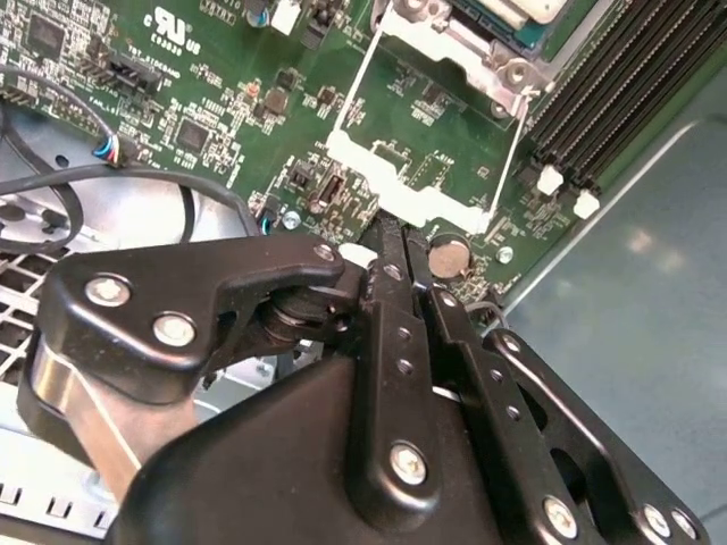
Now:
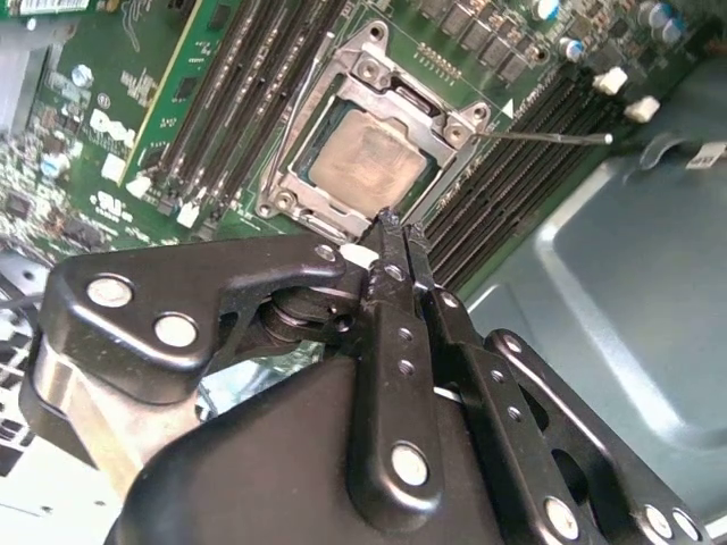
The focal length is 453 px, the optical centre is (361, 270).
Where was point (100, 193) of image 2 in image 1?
[158, 10]
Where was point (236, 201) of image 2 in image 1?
[343, 12]
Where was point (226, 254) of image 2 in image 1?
on the gripper
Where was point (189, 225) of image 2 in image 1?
[286, 31]
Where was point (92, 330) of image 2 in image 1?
on the gripper
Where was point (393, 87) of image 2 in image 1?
out of view
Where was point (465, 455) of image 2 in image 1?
on the gripper
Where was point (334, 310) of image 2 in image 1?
moved
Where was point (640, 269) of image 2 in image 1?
out of view
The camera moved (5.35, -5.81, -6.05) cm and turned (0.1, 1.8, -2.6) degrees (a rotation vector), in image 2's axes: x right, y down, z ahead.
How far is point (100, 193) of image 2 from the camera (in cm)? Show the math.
Same point in image 1: (158, 10)
Lens distortion: small
Corrected for the turn = (158, 10) rotated by (-0.1, -1.8, 2.6) degrees = (153, -2)
Parallax in y = -2 - 193 = -195 px
Pixels from centre = -2 - 270 = -272 px
Depth = (focal length · move down - pixels from centre · move ahead) / parallax = (453 · (-5.81) - (-272) · (-6.05)) / (-195) = (-2631.93 - 1645.6) / (-195) = -4277.53 / (-195) = 21.9 cm
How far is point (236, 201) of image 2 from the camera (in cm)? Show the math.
Same point in image 1: (343, 12)
Lens distortion: small
Corrected for the turn = (343, 12) rotated by (-0.1, -1.8, 2.6) degrees = (340, 12)
Parallax in y = 12 - 201 = -189 px
Pixels from centre = 12 - 270 = -258 px
Depth = (focal length · move down - pixels from centre · move ahead) / parallax = (453 · (-5.81) - (-258) · (-6.05)) / (-189) = (-2631.93 - 1560.9) / (-189) = -4192.83 / (-189) = 22.2 cm
